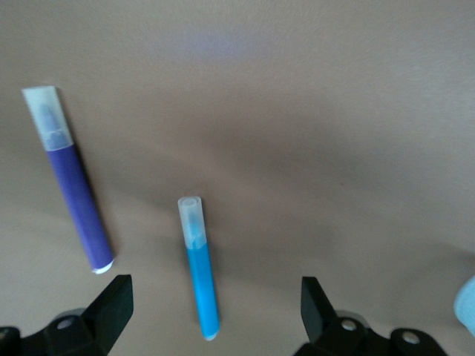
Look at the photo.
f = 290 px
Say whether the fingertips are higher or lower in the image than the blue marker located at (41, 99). Lower.
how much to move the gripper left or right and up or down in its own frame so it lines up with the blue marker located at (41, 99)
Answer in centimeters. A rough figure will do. Left: 10 centimeters and up: 10 centimeters.
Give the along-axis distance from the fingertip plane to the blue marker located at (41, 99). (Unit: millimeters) ~10 millimeters.
